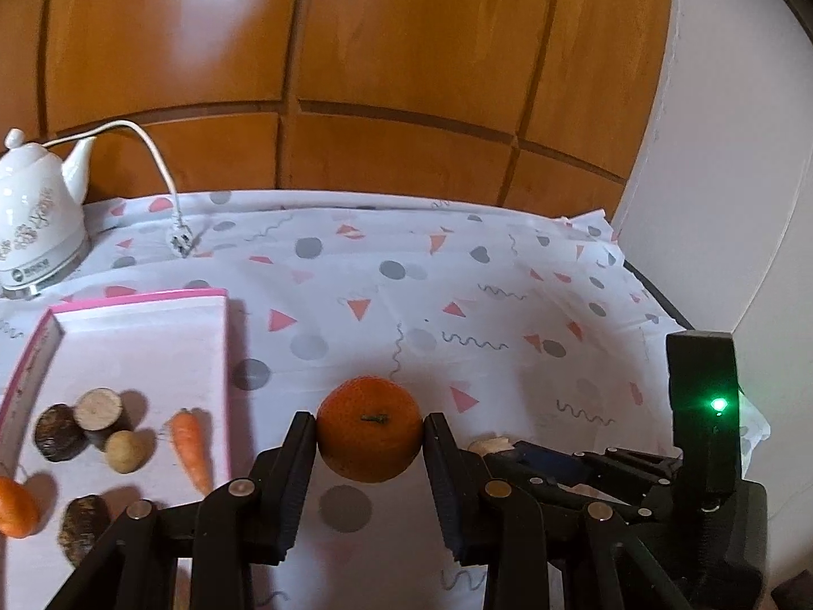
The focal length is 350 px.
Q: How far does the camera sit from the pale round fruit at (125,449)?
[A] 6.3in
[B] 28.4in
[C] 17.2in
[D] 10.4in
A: A
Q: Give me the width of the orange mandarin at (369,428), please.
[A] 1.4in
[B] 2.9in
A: A
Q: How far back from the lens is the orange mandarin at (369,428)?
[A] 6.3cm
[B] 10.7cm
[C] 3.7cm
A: B
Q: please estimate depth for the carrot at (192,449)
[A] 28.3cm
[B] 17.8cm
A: B
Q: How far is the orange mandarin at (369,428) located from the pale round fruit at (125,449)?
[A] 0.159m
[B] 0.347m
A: A
